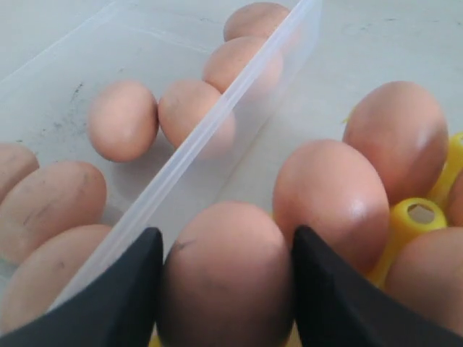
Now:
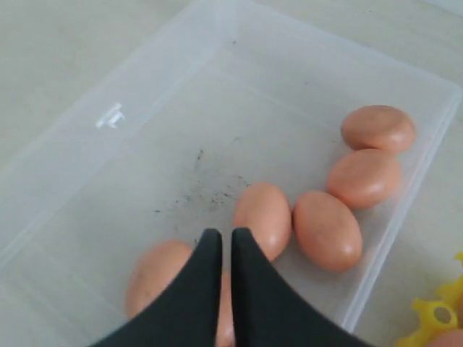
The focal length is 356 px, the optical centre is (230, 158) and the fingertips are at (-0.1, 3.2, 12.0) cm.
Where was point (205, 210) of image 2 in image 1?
[74, 133]
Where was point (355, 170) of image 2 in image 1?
[222, 51]
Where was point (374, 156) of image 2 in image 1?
[244, 38]
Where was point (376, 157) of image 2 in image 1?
[246, 38]
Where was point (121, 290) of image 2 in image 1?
out of view
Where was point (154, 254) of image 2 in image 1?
out of view
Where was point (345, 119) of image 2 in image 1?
[227, 21]
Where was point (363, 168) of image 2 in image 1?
[231, 48]
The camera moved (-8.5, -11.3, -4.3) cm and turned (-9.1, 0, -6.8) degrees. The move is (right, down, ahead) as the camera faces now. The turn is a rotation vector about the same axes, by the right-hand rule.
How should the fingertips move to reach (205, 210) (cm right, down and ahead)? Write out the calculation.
Same point in image 1: (74, 133)
Lens distortion: small
Without the rotation = (74, 133) rotated by (9.1, 0, 6.8) degrees = (77, 56)
Disparity in y = 56 - 210 = -154 px
Pixels from centre = 56 - 158 = -102 px
Depth = (focal length * move down - pixels from centre * move ahead) / disparity = (356 * (-11.3) - (-102) * (-4.3)) / (-154) = (-4022.8 - 438.6) / (-154) = -4461.4 / (-154) = 29.0 cm
Right of the camera = (x - centre x) * depth / focal length = (205 - 230) * 29.0 / 356 = -2.0 cm
Down from the camera = (y - centre y) * depth / focal length = (210 - 158) * 29.0 / 356 = 4.2 cm
From the fingertips = (right, down, depth) - fingertips = (-2.0, 4.2, 29.0) - (-0.1, 3.2, 12.0) = (-1.9, 1.0, 17.0) cm
Between the fingers? no
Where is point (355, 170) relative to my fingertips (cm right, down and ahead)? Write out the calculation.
Same point in image 1: (222, 51)
Lens distortion: small
Without the rotation = (222, 51) rotated by (9.1, 0, 6.8) degrees = (239, -14)
Disparity in y = -14 - 170 = -184 px
Pixels from centre = -14 - 158 = -172 px
Depth = (focal length * move down - pixels from centre * move ahead) / disparity = (356 * (-11.3) - (-172) * (-4.3)) / (-184) = (-4022.8 - 739.6) / (-184) = -4762.4 / (-184) = 25.9 cm
Right of the camera = (x - centre x) * depth / focal length = (355 - 230) * 25.9 / 356 = 9.1 cm
Down from the camera = (y - centre y) * depth / focal length = (170 - 158) * 25.9 / 356 = 0.9 cm
From the fingertips = (right, down, depth) - fingertips = (9.1, 0.9, 25.9) - (-0.1, 3.2, 12.0) = (9.2, -2.3, 13.9) cm
Between the fingers? no
